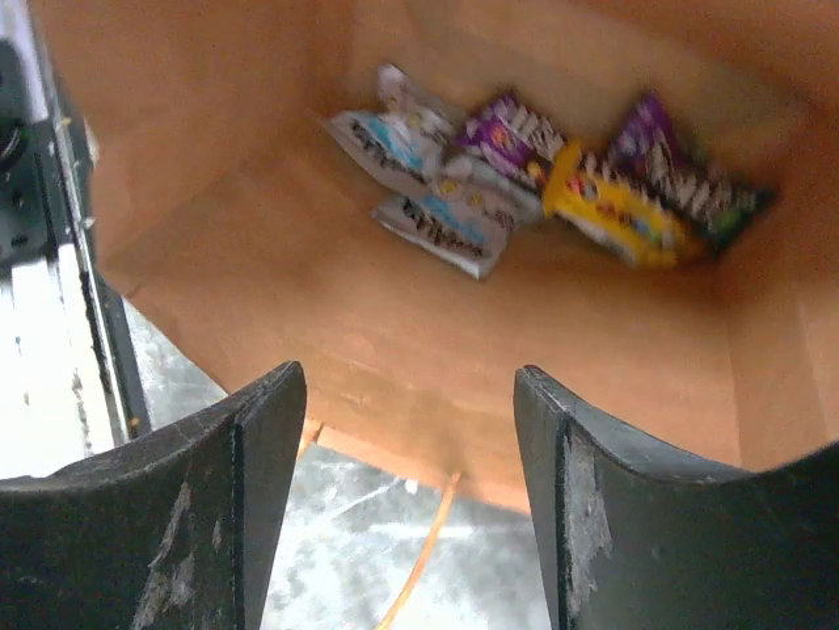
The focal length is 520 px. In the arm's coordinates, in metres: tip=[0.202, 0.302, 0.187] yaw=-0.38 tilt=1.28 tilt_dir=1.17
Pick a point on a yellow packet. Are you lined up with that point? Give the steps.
Yellow packet: at (612, 210)
Spot straight below the gripper: (407, 432)
Offset right in the image ≈ 0.136 m
Offset up in the image ≈ 0.152 m
Image right, in the arm's axes = (cos(yaw), sin(yaw)) = (cos(-0.38), sin(-0.38)) = (0.929, -0.371)
Image up, in the arm's axes = (-sin(yaw), cos(yaw)) = (0.371, 0.929)
Move = offset right × image right + offset up × image up = 0.136 × (0.929, -0.371) + 0.152 × (0.371, 0.929) = (0.183, 0.091) m
Goal = tip + move = (0.202, 0.302) + (0.183, 0.091) = (0.385, 0.393) m
Length of the move = √(0.183² + 0.091²) = 0.204 m
Lined up (within 0.02 m)? 0.204 ≥ 0.02, so no
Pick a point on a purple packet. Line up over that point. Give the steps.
Purple packet: at (519, 143)
Spot straight below the gripper: (407, 432)
Offset right in the image ≈ 0.079 m
Offset up in the image ≈ 0.212 m
Image right, in the arm's axes = (cos(yaw), sin(yaw)) = (cos(-0.38), sin(-0.38)) = (0.929, -0.371)
Image up, in the arm's axes = (-sin(yaw), cos(yaw)) = (0.371, 0.929)
Move = offset right × image right + offset up × image up = 0.079 × (0.929, -0.371) + 0.212 × (0.371, 0.929) = (0.152, 0.168) m
Goal = tip + move = (0.202, 0.302) + (0.152, 0.168) = (0.354, 0.470) m
Length of the move = √(0.152² + 0.168²) = 0.227 m
Lined up to begin with (within 0.02 m)? 0.227 ≥ 0.02, so no
